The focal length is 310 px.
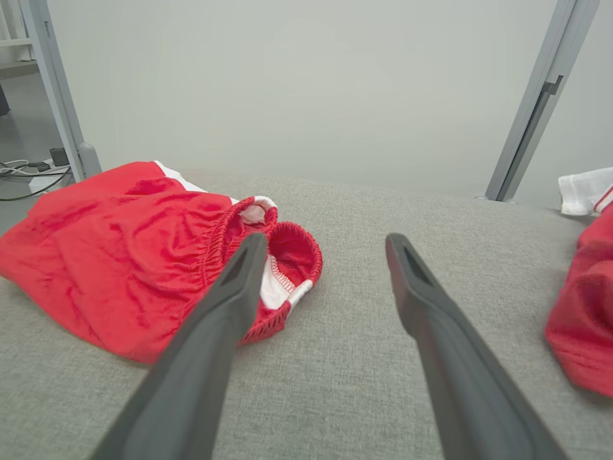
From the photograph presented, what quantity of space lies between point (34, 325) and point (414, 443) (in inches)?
9.40

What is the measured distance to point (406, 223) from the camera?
318 millimetres

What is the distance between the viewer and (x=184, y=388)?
0.062 metres

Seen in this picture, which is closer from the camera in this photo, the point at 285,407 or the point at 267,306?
the point at 285,407

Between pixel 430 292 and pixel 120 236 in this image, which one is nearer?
pixel 430 292

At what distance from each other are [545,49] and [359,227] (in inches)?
20.71

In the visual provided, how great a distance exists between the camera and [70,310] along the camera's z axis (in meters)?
0.204

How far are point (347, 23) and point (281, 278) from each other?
0.528 meters

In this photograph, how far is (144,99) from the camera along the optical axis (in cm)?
71.1

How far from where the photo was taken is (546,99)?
0.541 metres

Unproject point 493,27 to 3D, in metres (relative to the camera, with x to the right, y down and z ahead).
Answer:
(0.323, -0.352, 0.500)

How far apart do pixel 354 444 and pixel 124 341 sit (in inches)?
5.44

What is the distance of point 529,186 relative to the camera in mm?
635

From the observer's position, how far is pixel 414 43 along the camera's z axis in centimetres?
54.0

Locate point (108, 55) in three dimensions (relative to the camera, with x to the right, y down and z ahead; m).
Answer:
(-0.417, -0.369, 0.670)

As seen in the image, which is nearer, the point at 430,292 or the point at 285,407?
the point at 430,292

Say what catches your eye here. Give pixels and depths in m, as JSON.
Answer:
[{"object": "grey cloth-covered table", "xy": [336, 331], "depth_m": 0.203}]

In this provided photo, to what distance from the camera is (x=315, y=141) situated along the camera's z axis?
0.681 meters
